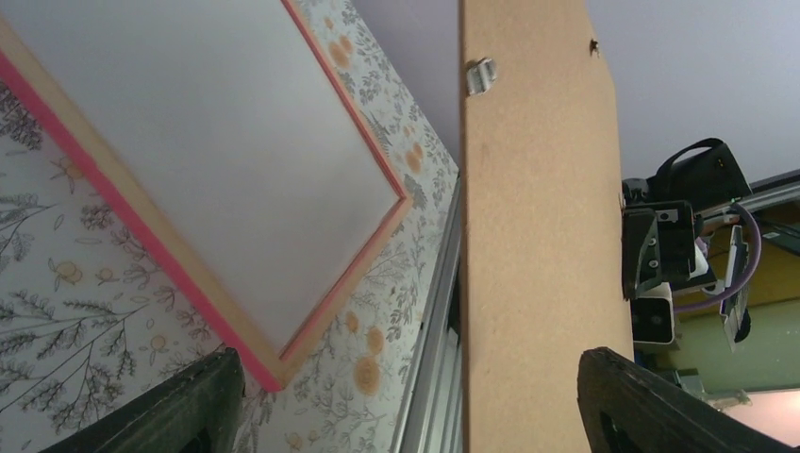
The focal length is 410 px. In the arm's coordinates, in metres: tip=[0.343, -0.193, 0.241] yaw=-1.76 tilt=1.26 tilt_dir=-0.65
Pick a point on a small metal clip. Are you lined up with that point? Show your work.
Small metal clip: at (481, 75)
Spot straight below the gripper: (58, 439)
Offset right in the image ≈ -0.002 m
Offset up in the image ≈ 0.083 m
Image right, in the arm's axes = (cos(yaw), sin(yaw)) = (cos(-1.76), sin(-1.76)) = (-0.188, -0.982)
Image up, in the arm's axes = (-sin(yaw), cos(yaw)) = (0.982, -0.188)
Move = offset right * image right + offset up * image up = -0.002 * (-0.188, -0.982) + 0.083 * (0.982, -0.188) = (0.082, -0.014) m
Target = tip + move = (0.343, -0.193) + (0.082, -0.014) = (0.425, -0.207) m
Distance to move = sqrt(0.082^2 + (-0.014)^2) = 0.083 m
Lined up (within 0.02 m)? 0.083 >= 0.02, so no
